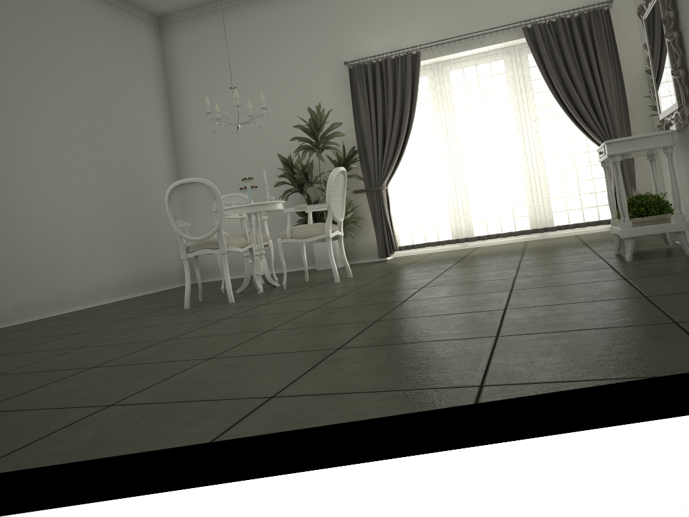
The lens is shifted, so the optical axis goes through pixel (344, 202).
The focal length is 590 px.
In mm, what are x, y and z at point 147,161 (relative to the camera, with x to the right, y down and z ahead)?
(-2727, -567, 8204)

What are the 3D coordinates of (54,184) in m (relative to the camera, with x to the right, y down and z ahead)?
(-3.21, -0.20, 6.56)

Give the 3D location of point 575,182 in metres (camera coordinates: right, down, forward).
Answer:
(2.76, -0.24, 7.09)

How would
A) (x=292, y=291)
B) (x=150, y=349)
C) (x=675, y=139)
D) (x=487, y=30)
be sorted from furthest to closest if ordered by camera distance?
(x=487, y=30) → (x=292, y=291) → (x=675, y=139) → (x=150, y=349)

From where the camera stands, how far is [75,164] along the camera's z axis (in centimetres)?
691

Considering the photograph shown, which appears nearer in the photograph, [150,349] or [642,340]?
[642,340]

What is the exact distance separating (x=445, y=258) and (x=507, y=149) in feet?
5.89

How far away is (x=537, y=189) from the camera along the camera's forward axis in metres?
7.20

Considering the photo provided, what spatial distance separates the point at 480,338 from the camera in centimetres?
217

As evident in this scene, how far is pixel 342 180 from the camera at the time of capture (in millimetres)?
5738

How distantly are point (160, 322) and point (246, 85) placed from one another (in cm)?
499

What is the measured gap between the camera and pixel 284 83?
8.34 metres

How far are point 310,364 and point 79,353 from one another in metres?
1.73

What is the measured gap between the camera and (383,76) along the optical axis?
766 centimetres

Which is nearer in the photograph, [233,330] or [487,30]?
[233,330]

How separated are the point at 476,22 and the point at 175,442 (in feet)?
23.0

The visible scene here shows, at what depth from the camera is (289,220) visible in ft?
18.0

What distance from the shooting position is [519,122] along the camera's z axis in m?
7.32

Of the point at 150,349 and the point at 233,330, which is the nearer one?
the point at 150,349

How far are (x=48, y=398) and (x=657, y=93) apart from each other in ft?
14.1

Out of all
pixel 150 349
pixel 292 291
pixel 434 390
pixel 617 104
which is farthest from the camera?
pixel 617 104

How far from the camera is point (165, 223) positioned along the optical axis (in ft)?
27.5

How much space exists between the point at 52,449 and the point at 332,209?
157 inches
